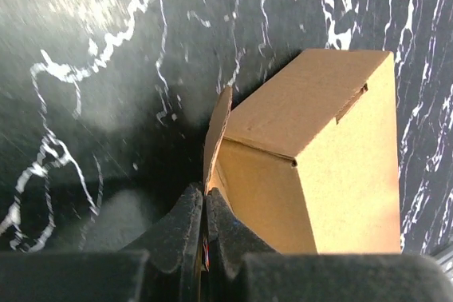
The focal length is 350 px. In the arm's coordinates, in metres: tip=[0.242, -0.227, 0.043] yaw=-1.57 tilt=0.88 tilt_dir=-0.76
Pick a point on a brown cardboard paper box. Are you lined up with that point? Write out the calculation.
Brown cardboard paper box: at (301, 151)
Going straight down, the gripper lands at: (166, 175)
Gap right in the picture ≈ 0.024 m
Gap up in the picture ≈ 0.021 m
Picture right, in the arm's axes = (cos(yaw), sin(yaw)) = (cos(-1.57), sin(-1.57)) = (0.001, -1.000)
Picture up, in the arm's axes = (-sin(yaw), cos(yaw)) = (1.000, 0.001)
Move = gap right × picture right + gap up × picture up = 0.024 × (0.001, -1.000) + 0.021 × (1.000, 0.001) = (0.021, -0.024) m
Goal = tip + move = (0.242, -0.227) + (0.021, -0.024) = (0.263, -0.251) m
Distance to move = √(0.021² + (-0.024)²) = 0.032 m
Lined up (within 0.02 m)? 0.032 ≥ 0.02, so no
